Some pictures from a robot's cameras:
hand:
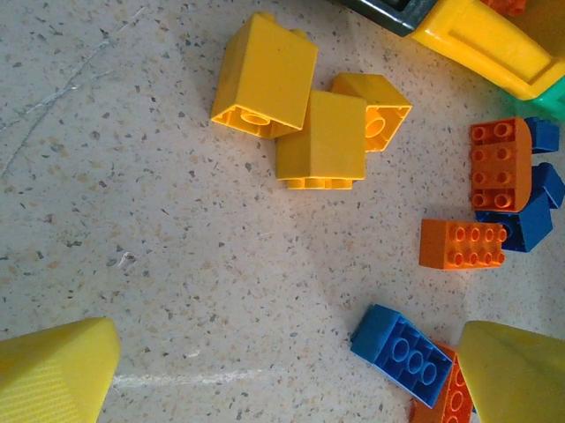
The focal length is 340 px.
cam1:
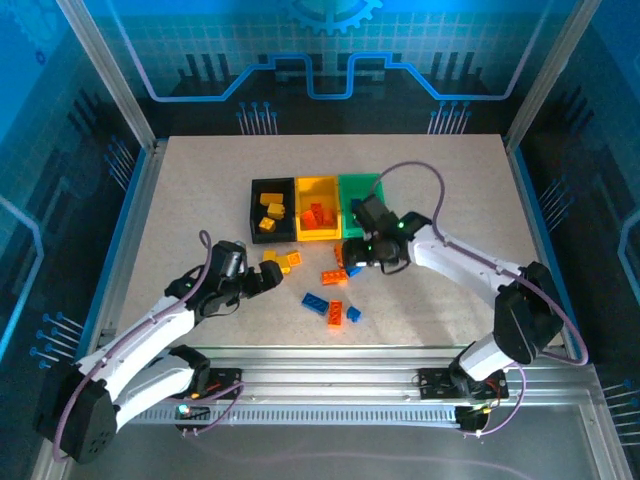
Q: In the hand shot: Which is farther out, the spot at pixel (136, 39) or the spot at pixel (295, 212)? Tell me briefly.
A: The spot at pixel (295, 212) lies farther out.
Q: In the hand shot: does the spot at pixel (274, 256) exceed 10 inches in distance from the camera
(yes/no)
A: No.
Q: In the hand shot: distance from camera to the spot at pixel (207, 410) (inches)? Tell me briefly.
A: 6.4 inches, roughly.
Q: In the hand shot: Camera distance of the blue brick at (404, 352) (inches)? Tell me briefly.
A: Approximately 7.7 inches.
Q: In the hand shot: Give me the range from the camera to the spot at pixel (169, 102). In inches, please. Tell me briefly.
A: Its depth is about 5.9 inches.
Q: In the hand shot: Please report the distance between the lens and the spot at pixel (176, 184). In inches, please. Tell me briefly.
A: It's about 6.0 inches away.
